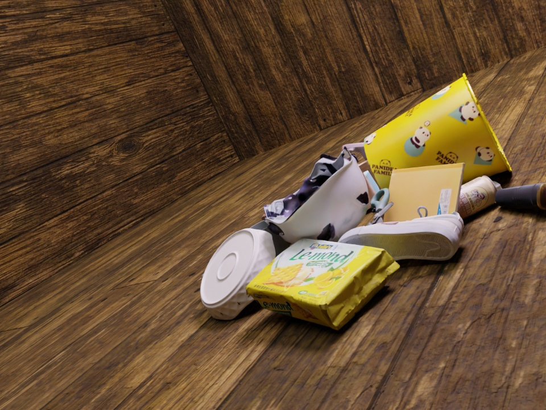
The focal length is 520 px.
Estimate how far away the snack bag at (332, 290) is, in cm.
88.0
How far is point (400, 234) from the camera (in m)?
0.871
